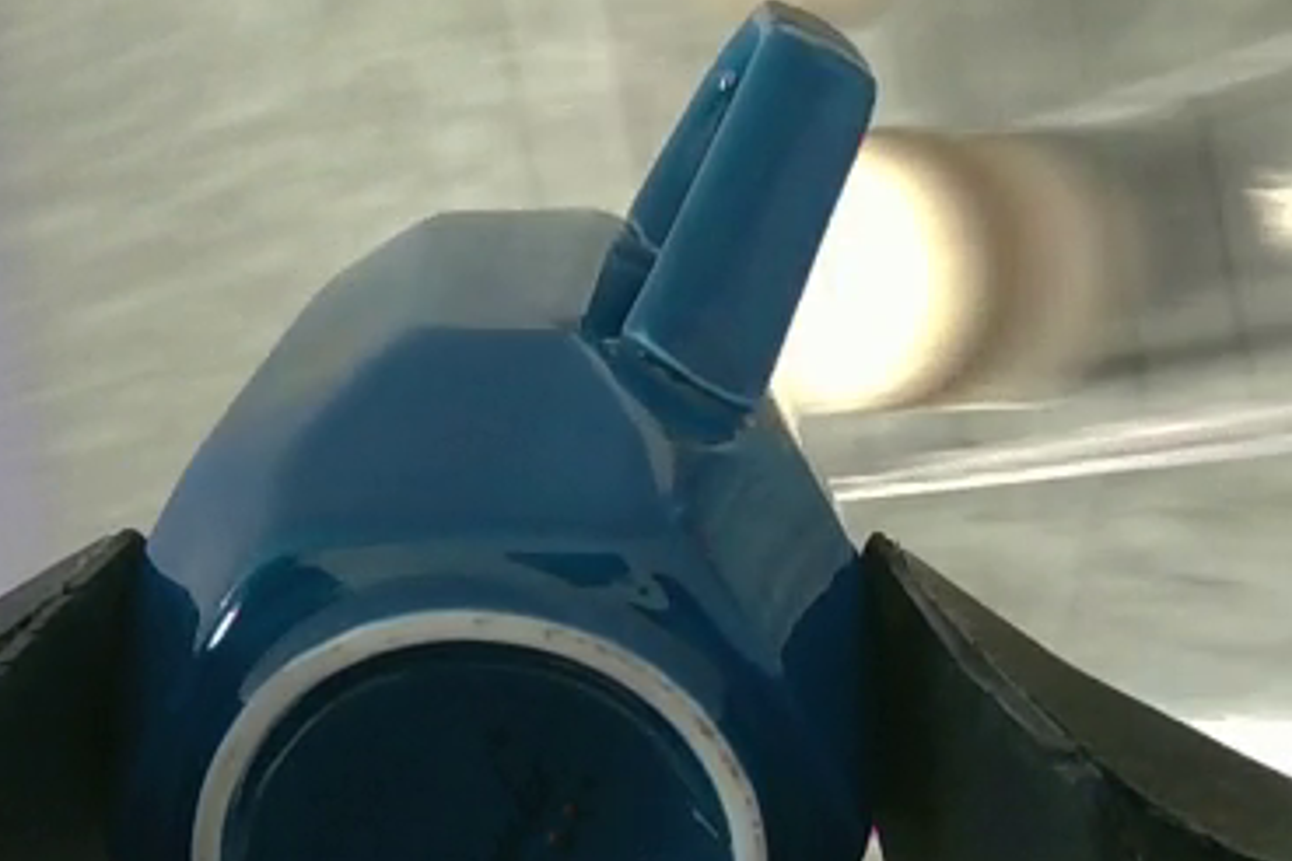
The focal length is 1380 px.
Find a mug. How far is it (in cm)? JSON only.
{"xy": [495, 824], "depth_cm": 11.1}
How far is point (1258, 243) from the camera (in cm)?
36.9
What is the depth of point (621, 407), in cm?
12.4
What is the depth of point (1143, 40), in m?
0.383
